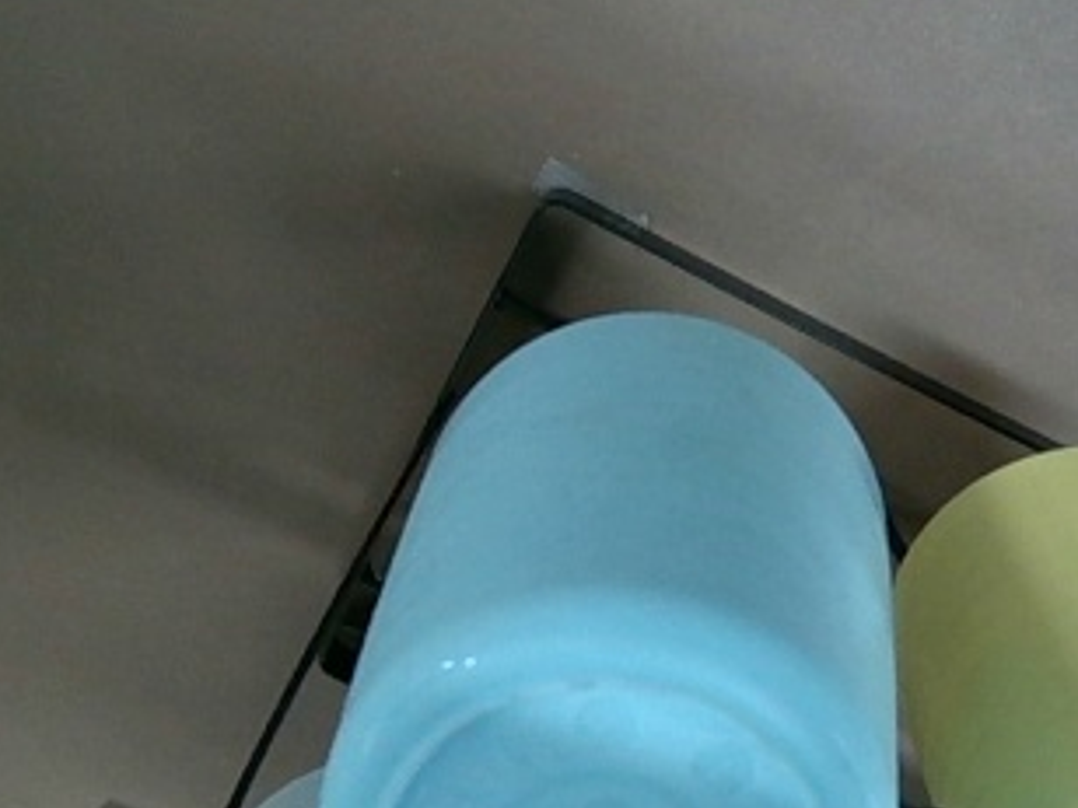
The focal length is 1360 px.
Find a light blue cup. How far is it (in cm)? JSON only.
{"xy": [610, 781], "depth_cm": 12.3}
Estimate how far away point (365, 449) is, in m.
0.324
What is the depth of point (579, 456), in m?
0.151
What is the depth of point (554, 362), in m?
0.180
